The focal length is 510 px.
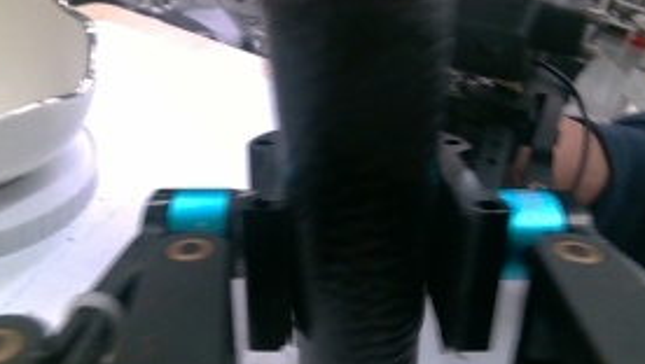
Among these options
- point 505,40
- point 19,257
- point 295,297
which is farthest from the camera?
point 19,257

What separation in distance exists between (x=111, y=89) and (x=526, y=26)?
1.100 feet

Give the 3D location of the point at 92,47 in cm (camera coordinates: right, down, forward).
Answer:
(-11.7, -6.9, 25.3)

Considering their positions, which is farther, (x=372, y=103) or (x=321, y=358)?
(x=321, y=358)

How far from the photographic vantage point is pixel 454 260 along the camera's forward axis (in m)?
0.086

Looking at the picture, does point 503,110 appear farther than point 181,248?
Yes

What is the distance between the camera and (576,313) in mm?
63

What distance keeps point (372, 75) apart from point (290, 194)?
0.083 feet

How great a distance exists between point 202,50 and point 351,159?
1.632 ft

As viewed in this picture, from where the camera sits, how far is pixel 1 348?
5.6 cm

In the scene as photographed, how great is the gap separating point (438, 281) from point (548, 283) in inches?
0.90

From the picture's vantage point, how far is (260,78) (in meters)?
0.517

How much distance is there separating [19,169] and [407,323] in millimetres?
213

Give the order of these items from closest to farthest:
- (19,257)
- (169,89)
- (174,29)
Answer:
(19,257)
(169,89)
(174,29)

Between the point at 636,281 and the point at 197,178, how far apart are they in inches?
11.52

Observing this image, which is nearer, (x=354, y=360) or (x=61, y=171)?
(x=354, y=360)

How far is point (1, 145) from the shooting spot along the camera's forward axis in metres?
0.212

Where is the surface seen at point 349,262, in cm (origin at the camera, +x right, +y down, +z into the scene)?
(0.5, 1.4, 8.7)

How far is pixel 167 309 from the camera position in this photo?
2.48 inches

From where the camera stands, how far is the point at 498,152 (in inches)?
7.32

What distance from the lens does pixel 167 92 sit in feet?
1.404

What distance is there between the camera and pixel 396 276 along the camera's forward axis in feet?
0.291

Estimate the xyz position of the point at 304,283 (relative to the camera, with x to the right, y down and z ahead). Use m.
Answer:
(-0.003, 0.018, 0.092)
